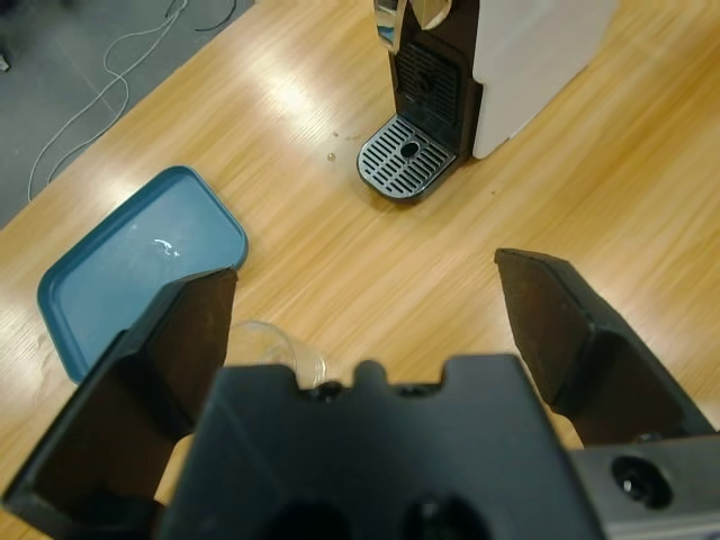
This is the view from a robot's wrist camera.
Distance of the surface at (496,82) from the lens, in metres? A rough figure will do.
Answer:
Depth: 0.25 m.
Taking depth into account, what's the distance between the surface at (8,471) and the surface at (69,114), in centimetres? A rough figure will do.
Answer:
My estimate is 207 cm.
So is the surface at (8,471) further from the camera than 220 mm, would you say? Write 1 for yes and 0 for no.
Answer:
1
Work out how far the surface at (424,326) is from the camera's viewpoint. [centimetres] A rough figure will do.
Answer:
Estimated at 31 cm.
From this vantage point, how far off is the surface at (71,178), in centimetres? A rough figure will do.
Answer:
Around 44 cm.
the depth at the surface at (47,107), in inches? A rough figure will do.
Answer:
That's 68 in.
